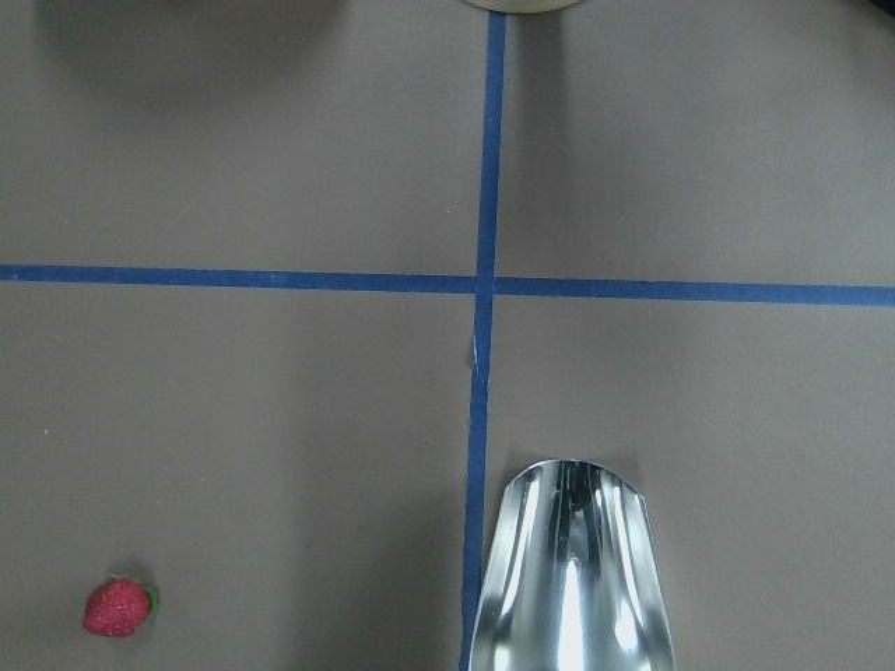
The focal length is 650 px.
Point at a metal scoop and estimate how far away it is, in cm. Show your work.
Position in the image: (569, 601)
Opposite edges: (488, 565), (655, 565)
Apparent size = 655 - 488 = 167 px
Physical size ~ 8.4 cm
Distance = focal length * physical size / apparent size = 650 * 8.4 / 167 = 32.7 cm
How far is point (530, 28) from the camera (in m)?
0.368
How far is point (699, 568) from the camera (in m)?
0.340
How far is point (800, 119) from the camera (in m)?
0.348
